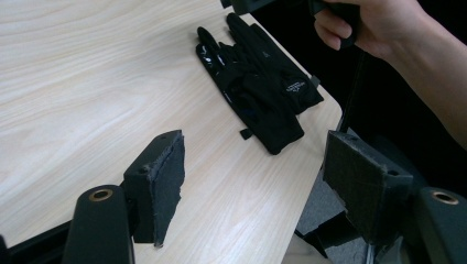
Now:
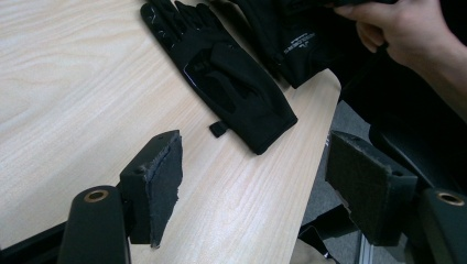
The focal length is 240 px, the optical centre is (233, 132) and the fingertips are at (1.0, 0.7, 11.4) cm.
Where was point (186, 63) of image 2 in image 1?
[226, 86]
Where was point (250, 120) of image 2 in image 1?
[269, 130]
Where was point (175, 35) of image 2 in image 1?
[219, 66]
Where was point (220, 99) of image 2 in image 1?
[248, 113]
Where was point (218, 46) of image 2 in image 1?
[248, 75]
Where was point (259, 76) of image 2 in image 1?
[276, 99]
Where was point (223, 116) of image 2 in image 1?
[249, 125]
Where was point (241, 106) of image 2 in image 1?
[263, 119]
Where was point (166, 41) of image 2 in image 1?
[212, 70]
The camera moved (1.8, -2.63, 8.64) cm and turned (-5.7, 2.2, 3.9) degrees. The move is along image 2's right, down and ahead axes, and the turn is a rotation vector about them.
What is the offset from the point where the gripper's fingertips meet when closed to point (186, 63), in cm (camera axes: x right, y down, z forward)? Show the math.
In image 1: (226, 86)
Lens distortion: small
Without the rotation = (226, 86) rotated by (5.7, -2.2, -3.9) degrees = (212, 61)
Shift in x = 212 - 186 = 26 px
Pixels from centre = 212 - 233 = -21 px
Depth = (focal length * move right - pixels from centre * move ahead) / shift = (240 * 1.8 - (-21) * 8.64) / 26 = (432 - (-181.44)) / 26 = 613.44 / 26 = 23.6 cm
Right of the camera = (x - centre x) * depth / focal length = (186 - 233) * 23.6 / 240 = -4.6 cm
Down from the camera = (y - centre y) * depth / focal length = (63 - 132) * 23.6 / 240 = -6.8 cm
Offset = (right, down, depth) - fingertips = (-4.6, -6.8, 23.6) - (1.0, 0.7, 11.4) = (-5.6, -7.5, 12.2) cm
Between the fingers? no
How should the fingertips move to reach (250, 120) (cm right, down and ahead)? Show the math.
In image 1: (269, 130)
Lens distortion: small
Without the rotation = (269, 130) rotated by (5.7, -2.2, -3.9) degrees = (259, 104)
Shift in y = 104 - 120 = -16 px
Pixels from centre = 104 - 132 = -28 px
Depth = (focal length * move down - pixels from centre * move ahead) / shift = (240 * (-2.63) - (-28) * 8.64) / (-16) = (-631.2 - (-241.92)) / (-16) = -389.28 / (-16) = 24.3 cm
Right of the camera = (x - centre x) * depth / focal length = (250 - 233) * 24.3 / 240 = 1.7 cm
Down from the camera = (y - centre y) * depth / focal length = (120 - 132) * 24.3 / 240 = -1.2 cm
Offset = (right, down, depth) - fingertips = (1.7, -1.2, 24.3) - (1.0, 0.7, 11.4) = (0.7, -1.9, 12.9) cm
Between the fingers? no
